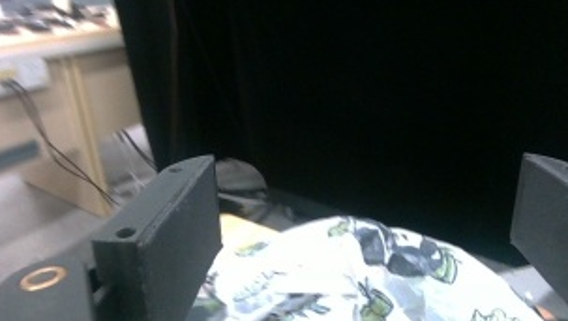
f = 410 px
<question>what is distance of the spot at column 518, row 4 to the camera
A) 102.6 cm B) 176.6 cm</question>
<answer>A</answer>
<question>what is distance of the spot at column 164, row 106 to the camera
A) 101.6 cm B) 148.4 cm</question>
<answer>B</answer>
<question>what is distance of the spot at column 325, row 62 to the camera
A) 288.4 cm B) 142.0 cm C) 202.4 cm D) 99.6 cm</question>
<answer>B</answer>
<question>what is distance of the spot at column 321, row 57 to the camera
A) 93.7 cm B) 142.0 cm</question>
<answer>B</answer>
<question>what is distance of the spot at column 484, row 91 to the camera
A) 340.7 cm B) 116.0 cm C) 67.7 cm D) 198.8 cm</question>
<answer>B</answer>
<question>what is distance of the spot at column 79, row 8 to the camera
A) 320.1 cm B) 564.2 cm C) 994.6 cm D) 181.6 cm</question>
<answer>D</answer>
